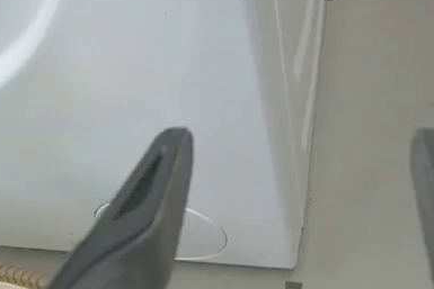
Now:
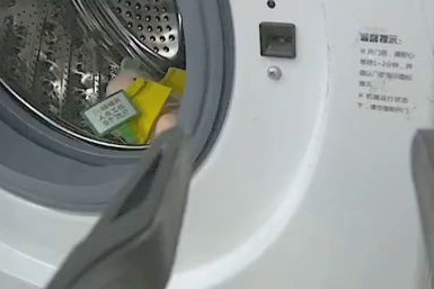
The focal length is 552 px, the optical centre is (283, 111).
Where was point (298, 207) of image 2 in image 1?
out of view
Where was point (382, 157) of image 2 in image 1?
out of view
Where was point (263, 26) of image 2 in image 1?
out of view
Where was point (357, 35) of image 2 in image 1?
out of view
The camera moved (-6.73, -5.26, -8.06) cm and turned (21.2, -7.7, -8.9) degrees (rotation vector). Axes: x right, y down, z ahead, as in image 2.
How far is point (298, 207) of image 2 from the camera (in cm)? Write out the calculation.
In image 1: out of view, so can't triangulate
Depth by eye ≈ 36.1 cm
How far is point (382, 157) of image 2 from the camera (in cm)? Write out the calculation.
In image 1: out of view, so can't triangulate
Depth by eye ≈ 32.4 cm
